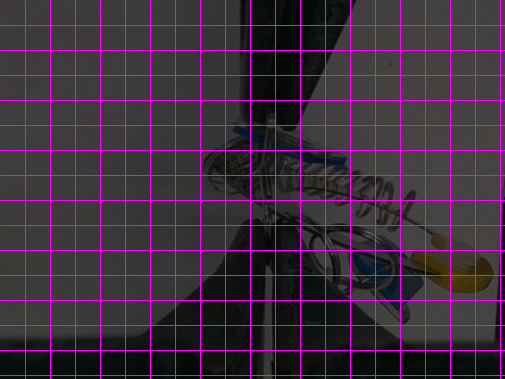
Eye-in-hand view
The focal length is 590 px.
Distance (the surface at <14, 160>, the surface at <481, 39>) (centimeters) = 35
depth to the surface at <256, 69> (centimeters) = 11
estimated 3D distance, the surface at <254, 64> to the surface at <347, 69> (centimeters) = 26
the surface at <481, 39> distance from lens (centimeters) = 33
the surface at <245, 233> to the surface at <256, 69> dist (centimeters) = 4
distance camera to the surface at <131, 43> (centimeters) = 43
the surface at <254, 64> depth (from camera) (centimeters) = 11
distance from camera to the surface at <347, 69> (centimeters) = 36
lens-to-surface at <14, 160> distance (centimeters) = 47
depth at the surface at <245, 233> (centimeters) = 13
